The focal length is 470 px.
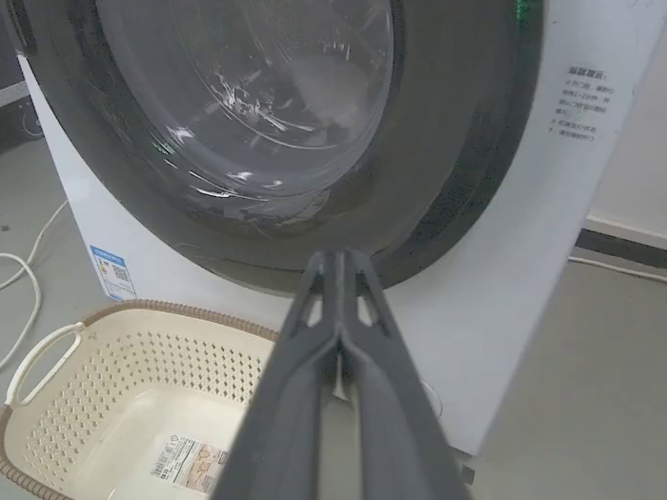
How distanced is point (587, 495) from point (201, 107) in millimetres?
646

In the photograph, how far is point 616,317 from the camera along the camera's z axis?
2.615 feet

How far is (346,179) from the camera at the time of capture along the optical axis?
387 mm

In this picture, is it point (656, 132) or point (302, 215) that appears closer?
point (302, 215)

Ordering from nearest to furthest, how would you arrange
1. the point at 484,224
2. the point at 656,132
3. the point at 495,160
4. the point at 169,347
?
1. the point at 495,160
2. the point at 484,224
3. the point at 169,347
4. the point at 656,132

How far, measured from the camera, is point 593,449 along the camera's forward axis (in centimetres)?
61.6

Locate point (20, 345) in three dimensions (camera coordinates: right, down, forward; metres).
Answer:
(-0.492, 0.150, 0.718)

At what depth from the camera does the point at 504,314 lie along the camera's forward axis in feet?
1.39

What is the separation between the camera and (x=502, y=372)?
468 millimetres

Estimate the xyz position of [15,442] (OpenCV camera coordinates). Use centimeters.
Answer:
(-32.7, 19.8, 46.9)

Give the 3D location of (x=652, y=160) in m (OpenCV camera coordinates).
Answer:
(0.541, -0.152, 0.783)

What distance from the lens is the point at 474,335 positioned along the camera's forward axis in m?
0.46

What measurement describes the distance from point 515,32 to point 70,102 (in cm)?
43.8

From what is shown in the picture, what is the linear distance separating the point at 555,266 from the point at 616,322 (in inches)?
20.69

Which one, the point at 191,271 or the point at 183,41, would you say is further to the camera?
the point at 191,271

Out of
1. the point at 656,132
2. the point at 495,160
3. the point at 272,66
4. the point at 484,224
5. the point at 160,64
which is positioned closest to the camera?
the point at 495,160

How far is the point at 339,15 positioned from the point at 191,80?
19.2cm

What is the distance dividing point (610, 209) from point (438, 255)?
676mm

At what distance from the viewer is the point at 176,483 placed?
562 mm

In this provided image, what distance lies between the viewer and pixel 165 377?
64.8cm

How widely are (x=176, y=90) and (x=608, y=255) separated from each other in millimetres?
836

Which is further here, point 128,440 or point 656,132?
point 656,132

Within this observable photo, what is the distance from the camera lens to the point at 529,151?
1.081 feet
